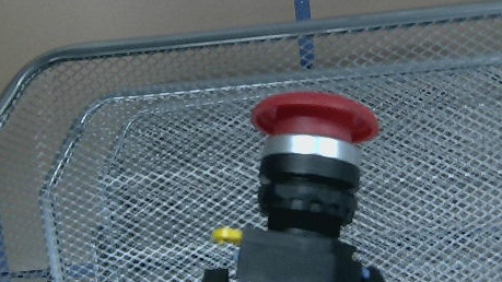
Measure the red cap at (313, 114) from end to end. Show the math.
Actual span ≈ 3.6 cm
Edge pixels: (254, 109), (377, 121)
Apparent span = √((377 - 254)² + (121 - 109)²) = 124 px
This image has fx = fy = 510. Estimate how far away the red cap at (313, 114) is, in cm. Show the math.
Depth = focal length · actual span / apparent span = 510 · 3.6 / 124 = 14.8 cm
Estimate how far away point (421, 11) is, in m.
0.19
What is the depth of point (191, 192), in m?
0.33
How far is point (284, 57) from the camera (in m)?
0.35
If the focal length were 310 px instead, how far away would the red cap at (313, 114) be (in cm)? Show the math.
Depth = focal length · actual span / apparent span = 310 · 3.6 / 124 = 9.0 cm
